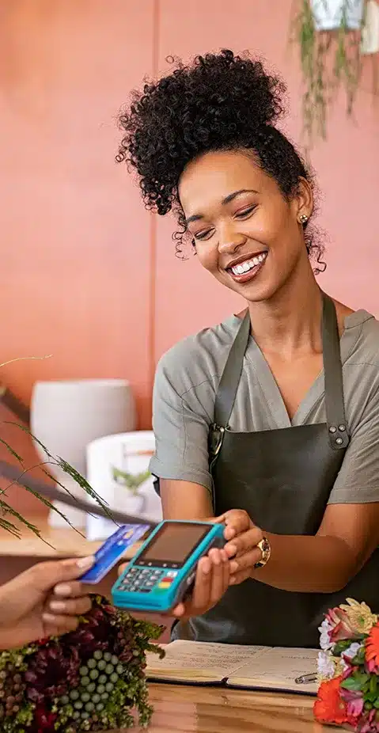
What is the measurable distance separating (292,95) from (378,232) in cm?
56

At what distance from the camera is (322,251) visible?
2047 mm

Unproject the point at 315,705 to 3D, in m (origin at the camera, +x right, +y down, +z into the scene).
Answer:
(0.16, 0.44, 1.29)

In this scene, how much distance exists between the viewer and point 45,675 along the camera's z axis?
3.87 feet

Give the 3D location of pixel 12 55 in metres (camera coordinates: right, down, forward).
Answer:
(-0.67, -1.17, 3.73)

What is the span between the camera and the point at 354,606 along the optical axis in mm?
1240

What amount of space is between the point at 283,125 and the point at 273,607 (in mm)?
2077

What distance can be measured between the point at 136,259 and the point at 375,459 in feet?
6.60

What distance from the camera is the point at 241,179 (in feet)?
5.73

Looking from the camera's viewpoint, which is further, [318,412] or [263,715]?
[318,412]

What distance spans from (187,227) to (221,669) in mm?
791

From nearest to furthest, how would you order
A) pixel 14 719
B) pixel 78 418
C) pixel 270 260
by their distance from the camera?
pixel 14 719 < pixel 270 260 < pixel 78 418

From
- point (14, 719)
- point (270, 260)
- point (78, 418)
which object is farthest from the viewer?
point (78, 418)

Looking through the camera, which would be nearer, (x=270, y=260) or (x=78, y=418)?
(x=270, y=260)

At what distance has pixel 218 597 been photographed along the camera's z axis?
4.11 ft

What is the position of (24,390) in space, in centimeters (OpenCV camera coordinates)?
(-62, 9, 375)

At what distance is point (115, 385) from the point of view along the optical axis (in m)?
3.42

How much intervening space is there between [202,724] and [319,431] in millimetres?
681

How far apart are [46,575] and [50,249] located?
8.88 feet

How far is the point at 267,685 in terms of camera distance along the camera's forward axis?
1.42 metres

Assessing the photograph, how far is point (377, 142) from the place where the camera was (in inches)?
134

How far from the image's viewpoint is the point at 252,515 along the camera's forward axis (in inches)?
73.5

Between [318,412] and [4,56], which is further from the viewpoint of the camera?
[4,56]
